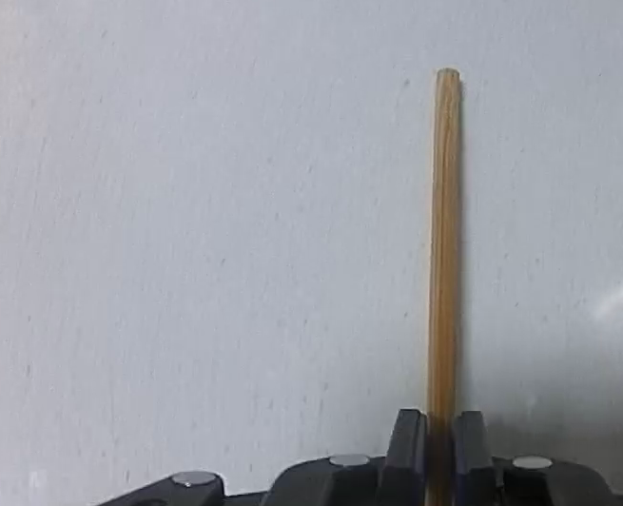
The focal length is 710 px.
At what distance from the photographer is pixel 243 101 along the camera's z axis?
0.209m

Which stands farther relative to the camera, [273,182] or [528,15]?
[528,15]

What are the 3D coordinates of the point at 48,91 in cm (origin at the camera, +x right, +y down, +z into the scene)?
(-7.9, -4.7, 20.0)

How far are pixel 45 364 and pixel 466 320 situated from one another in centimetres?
11.3

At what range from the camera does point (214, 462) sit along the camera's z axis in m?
0.170

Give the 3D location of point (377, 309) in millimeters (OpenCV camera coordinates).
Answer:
(17, 15, 191)

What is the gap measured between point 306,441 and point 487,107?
0.391 feet

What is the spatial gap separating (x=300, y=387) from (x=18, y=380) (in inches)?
2.87

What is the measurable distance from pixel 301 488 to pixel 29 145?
0.143 m

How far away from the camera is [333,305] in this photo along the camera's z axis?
190 millimetres

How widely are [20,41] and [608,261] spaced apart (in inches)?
7.72

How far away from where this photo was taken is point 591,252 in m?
0.208

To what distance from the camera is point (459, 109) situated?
219 millimetres

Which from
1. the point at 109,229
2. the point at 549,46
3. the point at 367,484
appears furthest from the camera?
the point at 549,46

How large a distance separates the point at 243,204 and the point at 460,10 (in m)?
0.107

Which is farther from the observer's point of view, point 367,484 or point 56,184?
point 56,184

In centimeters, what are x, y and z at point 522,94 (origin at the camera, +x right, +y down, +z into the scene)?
(6.9, -5.3, 22.6)

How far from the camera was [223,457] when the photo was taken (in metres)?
0.171

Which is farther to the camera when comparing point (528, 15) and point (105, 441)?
point (528, 15)

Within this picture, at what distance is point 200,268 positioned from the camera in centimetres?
18.8

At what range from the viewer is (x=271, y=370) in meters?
0.181

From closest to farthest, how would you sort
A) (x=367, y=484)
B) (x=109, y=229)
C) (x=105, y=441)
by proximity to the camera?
(x=367, y=484)
(x=105, y=441)
(x=109, y=229)

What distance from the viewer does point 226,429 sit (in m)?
0.173
